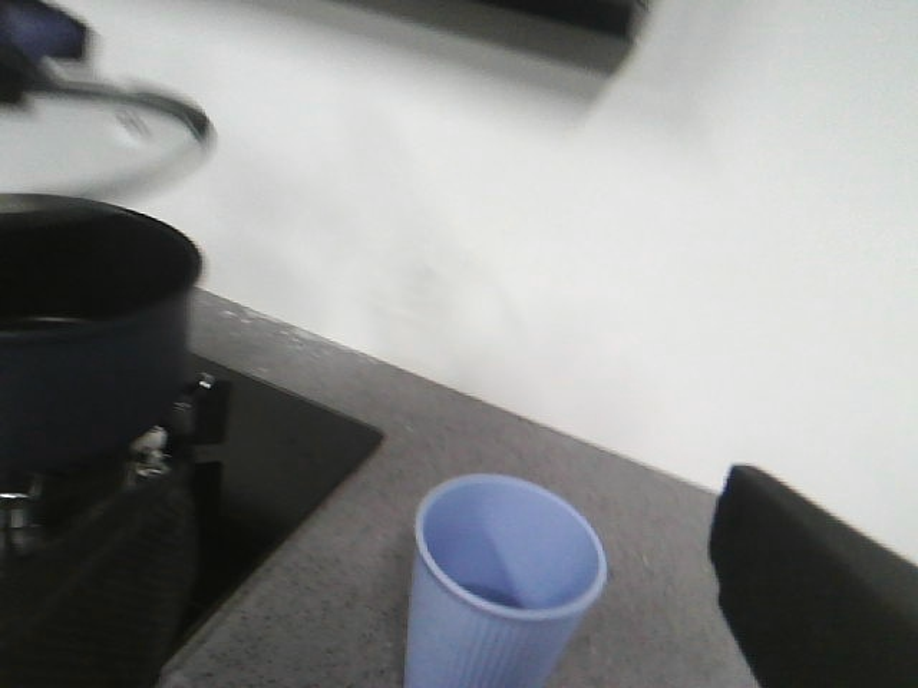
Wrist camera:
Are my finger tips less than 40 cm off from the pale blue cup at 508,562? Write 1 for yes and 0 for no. 1
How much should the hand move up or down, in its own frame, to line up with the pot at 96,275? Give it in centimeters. down: 4.1
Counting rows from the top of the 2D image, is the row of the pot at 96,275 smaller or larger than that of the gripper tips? smaller
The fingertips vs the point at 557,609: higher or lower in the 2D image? higher
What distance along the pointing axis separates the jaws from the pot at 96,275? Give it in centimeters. 28.1
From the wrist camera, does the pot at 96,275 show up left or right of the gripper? left
